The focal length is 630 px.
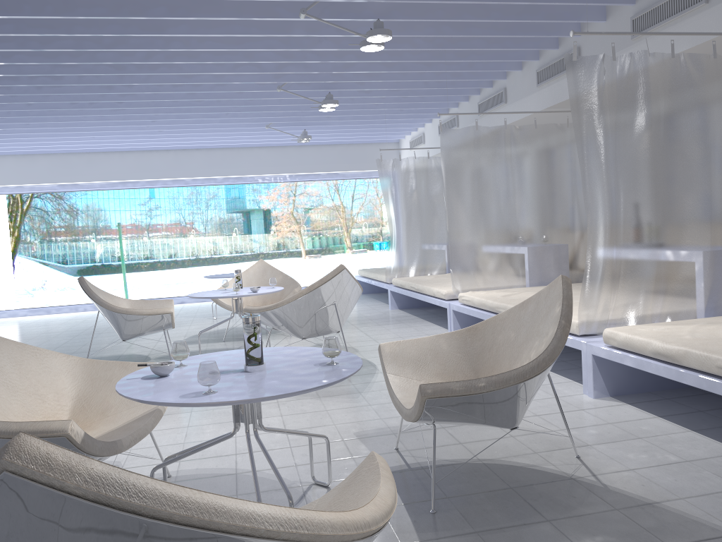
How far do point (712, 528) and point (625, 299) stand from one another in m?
1.73

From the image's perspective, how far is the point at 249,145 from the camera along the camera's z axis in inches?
396

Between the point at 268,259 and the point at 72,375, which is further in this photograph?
the point at 268,259

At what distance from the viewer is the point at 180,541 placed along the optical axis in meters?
0.84

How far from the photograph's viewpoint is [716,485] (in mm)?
2240

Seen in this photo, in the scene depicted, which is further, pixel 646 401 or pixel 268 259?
pixel 268 259

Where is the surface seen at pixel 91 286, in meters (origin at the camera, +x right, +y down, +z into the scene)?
(-2.27, 0.13, 5.26)

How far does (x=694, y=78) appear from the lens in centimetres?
347

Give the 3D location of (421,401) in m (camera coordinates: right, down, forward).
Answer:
(0.20, 0.43, 2.06)

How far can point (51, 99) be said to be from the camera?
20.4 ft

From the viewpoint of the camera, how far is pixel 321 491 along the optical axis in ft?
7.86

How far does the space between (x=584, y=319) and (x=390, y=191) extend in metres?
4.48

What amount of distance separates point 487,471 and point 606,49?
3.62 meters

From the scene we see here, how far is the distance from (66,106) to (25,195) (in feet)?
17.5

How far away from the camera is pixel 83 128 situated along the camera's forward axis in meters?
7.91

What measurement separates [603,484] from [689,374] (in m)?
0.71

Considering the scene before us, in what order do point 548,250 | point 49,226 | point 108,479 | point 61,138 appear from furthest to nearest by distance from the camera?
point 49,226, point 61,138, point 548,250, point 108,479

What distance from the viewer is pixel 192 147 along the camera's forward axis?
987 centimetres

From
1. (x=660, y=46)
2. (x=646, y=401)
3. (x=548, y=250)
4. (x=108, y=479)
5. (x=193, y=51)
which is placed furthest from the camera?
(x=548, y=250)

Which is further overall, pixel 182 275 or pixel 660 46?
pixel 182 275

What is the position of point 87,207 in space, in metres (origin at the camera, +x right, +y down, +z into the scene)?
(-4.94, -1.15, 11.29)

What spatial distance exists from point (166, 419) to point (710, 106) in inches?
138

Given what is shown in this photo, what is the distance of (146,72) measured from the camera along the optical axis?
5.40 m
